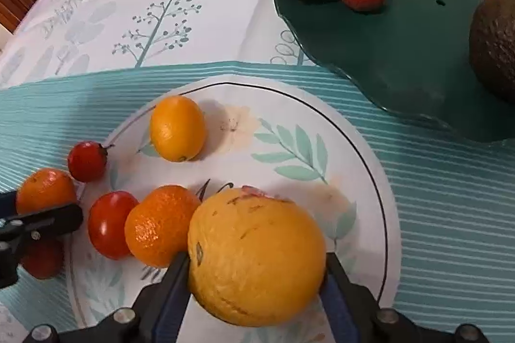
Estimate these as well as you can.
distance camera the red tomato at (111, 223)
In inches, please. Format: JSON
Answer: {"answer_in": 5.4}
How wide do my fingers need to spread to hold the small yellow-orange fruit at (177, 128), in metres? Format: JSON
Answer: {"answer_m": 0.031}
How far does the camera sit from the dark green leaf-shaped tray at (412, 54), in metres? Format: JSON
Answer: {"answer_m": 0.143}
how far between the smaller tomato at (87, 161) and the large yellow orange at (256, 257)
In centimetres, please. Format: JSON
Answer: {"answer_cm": 13.1}
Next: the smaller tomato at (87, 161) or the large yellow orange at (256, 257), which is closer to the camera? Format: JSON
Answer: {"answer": "large yellow orange"}
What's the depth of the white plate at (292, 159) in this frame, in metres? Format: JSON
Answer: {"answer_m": 0.149}
